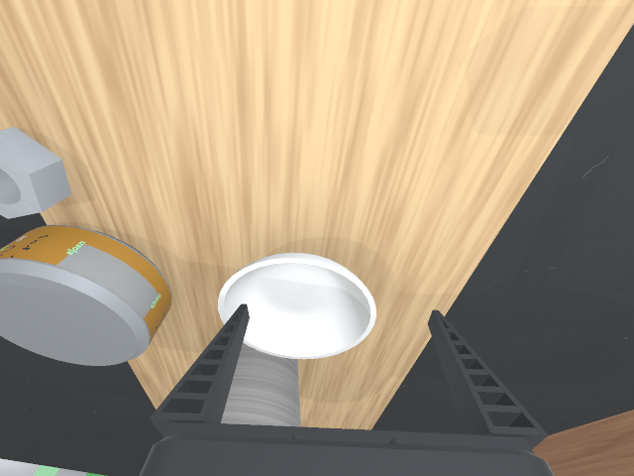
Q1. Which is nearer to us in this shot, the can at column 79, row 296 or the bowl at column 299, row 305?
Options: the bowl | the can
A1. the can

Q2. Which is at less depth: the surface at column 445, row 313 or the nut at column 30, row 175?
Options: the surface at column 445, row 313 | the nut at column 30, row 175
A2. the nut at column 30, row 175

Q3. distance camera the surface at column 424, row 198
Options: 0.066m | 0.125m | 0.035m
A3. 0.125m

Q4. Would you say the surface at column 256, row 111 or the surface at column 287, row 203 is farther from the camera?
Options: the surface at column 256, row 111 | the surface at column 287, row 203
A4. the surface at column 287, row 203

Q5. Guess how far the surface at column 434, row 3 is from the lens.
Options: 0.159m | 0.045m | 0.084m
A5. 0.084m

Q6. Range to the surface at column 474, row 21?
Options: 0.164m | 0.087m
A6. 0.087m

Q7. Report the depth value at the surface at column 50, row 63.
Options: 0.097m | 0.059m | 0.035m
A7. 0.097m

